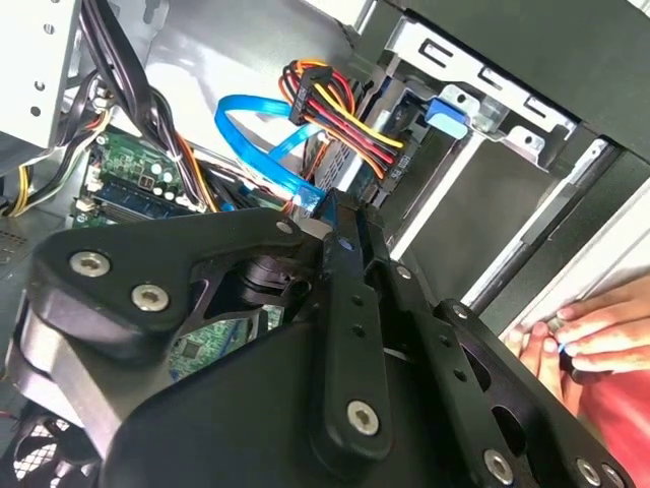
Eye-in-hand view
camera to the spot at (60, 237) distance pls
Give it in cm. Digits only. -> 7.3
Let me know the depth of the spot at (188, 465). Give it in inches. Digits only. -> 2.1
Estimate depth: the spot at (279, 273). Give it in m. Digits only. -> 0.114
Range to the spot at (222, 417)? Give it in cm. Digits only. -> 6.2
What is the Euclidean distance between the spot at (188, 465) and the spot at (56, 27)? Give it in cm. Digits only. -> 14.9
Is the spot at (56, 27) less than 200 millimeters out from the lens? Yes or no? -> Yes.
